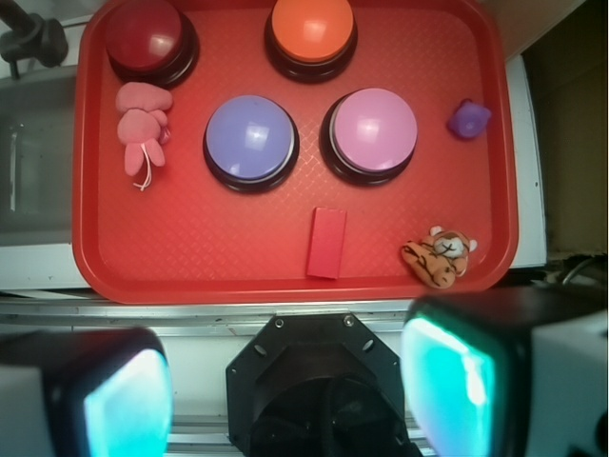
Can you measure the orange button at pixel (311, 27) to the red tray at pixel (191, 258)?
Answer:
23.0 centimeters
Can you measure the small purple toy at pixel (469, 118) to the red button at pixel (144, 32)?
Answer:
30.0 centimeters
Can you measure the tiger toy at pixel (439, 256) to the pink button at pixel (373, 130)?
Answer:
12.2 centimeters
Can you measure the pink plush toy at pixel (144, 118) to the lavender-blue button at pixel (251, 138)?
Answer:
9.6 centimeters
